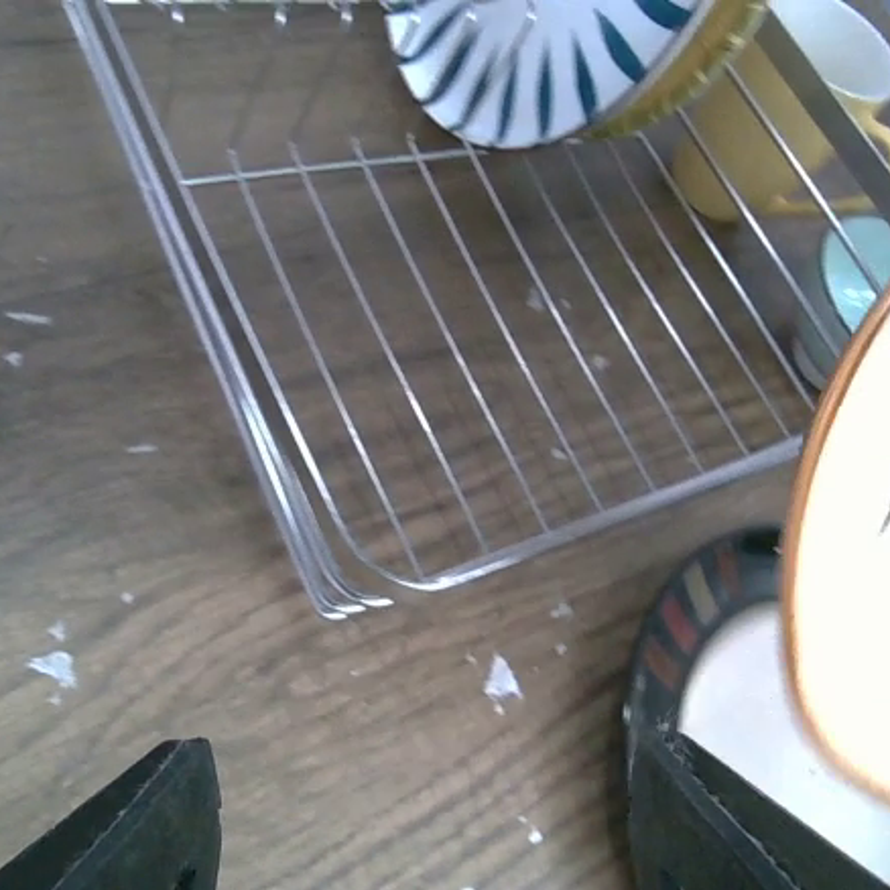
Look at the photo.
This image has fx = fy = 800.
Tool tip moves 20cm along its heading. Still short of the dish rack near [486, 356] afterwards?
yes
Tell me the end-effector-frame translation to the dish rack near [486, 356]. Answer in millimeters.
right 30 / down 28 / forward 299
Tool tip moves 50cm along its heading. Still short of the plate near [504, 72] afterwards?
no
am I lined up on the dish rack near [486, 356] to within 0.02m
no
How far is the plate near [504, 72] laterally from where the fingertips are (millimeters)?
right 39
